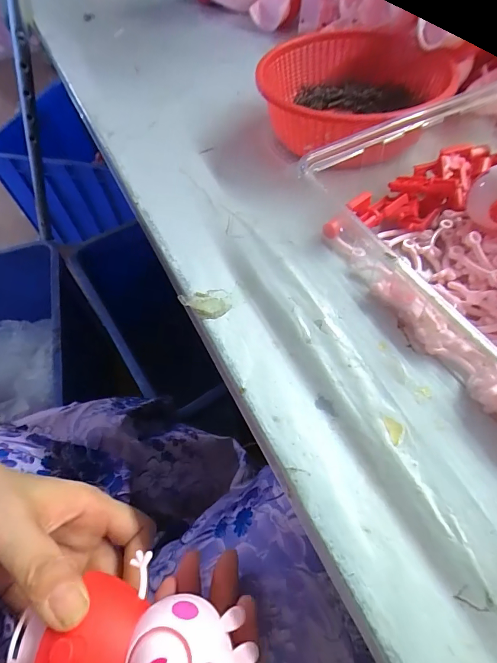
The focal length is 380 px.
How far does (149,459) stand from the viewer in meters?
0.403

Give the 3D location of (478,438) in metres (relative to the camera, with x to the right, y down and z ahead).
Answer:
(0.101, 0.047, 0.165)

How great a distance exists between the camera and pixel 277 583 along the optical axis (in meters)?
0.199

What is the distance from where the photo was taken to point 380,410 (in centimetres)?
17.4

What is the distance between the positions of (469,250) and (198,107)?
534 mm

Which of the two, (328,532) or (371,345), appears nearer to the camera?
(328,532)

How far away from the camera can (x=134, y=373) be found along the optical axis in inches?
25.60

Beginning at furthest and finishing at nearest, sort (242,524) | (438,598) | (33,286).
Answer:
1. (33,286)
2. (242,524)
3. (438,598)

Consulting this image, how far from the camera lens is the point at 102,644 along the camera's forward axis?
162 millimetres

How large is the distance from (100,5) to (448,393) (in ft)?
2.280

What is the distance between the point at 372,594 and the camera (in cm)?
13.7

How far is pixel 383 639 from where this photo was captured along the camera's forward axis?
0.130m

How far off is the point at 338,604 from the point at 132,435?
0.932ft

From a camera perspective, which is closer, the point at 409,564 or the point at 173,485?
the point at 409,564

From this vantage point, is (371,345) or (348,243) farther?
(348,243)

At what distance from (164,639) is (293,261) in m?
0.197

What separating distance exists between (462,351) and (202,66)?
0.499m

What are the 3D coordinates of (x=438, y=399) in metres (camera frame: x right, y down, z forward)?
(0.089, 0.032, 0.177)

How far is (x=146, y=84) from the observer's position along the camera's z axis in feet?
1.938

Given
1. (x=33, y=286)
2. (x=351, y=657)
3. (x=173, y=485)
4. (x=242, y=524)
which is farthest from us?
(x=33, y=286)

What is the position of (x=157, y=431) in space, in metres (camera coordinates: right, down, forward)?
(-0.109, 0.119, 0.451)

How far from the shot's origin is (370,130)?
0.219 metres

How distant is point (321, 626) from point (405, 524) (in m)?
0.086
